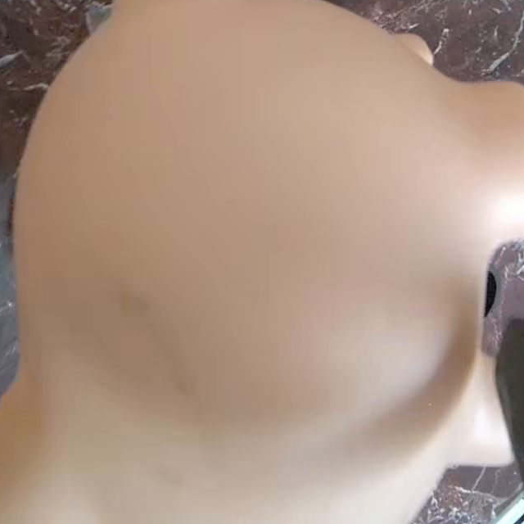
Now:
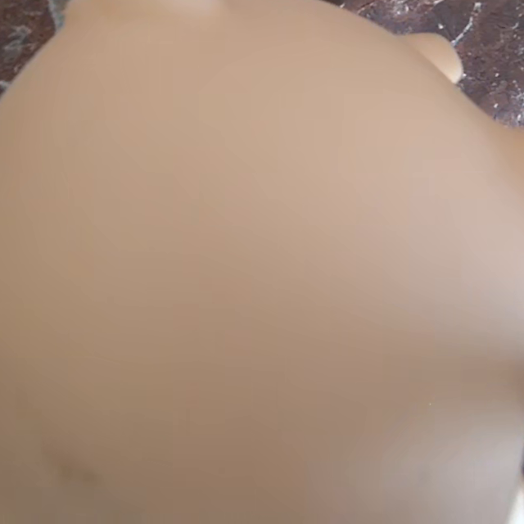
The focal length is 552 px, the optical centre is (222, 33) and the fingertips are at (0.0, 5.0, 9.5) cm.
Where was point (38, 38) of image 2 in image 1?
[74, 45]
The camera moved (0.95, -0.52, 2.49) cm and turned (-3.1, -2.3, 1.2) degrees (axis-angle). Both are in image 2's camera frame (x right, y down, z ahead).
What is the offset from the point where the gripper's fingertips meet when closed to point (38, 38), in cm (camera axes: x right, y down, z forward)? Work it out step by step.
Match in image 1: (74, 45)
Lens distortion: small
Corrected for the turn = (74, 45) rotated by (3.1, 2.3, -1.2) degrees = (97, 18)
Disparity in x = 97 - 38 = 59 px
Pixels from centre = 97 - 222 = -125 px
Depth = (focal length * move right - pixels from centre * move ahead) / disparity = (552 * 0.95 - (-125) * 2.49) / 59 = (524.4 - (-311.25)) / 59 = 835.65 / 59 = 14.2 cm
Right of the camera = (x - centre x) * depth / focal length = (38 - 222) * 14.2 / 552 = -4.7 cm
Down from the camera = (y - centre y) * depth / focal length = (38 - 33) * 14.2 / 552 = 0.1 cm
From the fingertips = (right, down, depth) - fingertips = (-4.7, 0.1, 14.2) - (0.0, 5.0, 9.5) = (-4.7, -4.9, 4.7) cm
Would closing now pinch that exact spot? no
